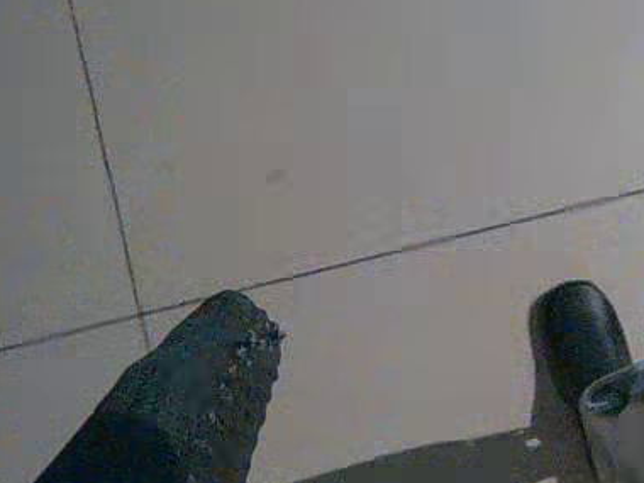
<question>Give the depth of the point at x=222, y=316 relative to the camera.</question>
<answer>9.4 centimeters</answer>
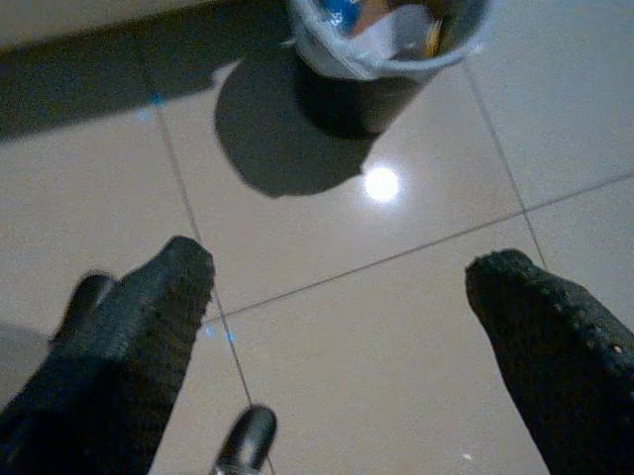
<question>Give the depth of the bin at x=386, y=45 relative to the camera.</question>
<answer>56.0 centimeters</answer>
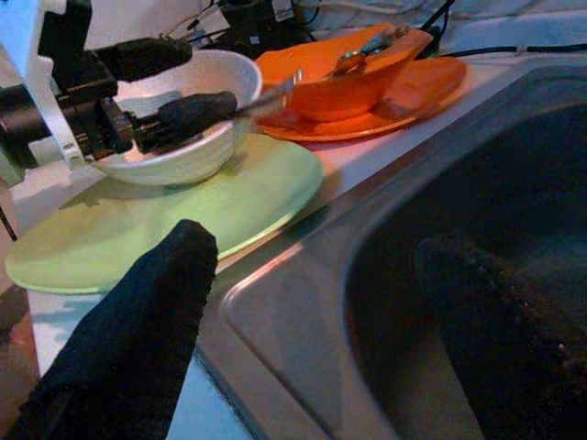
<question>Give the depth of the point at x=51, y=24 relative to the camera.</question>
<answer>17.6 centimeters</answer>
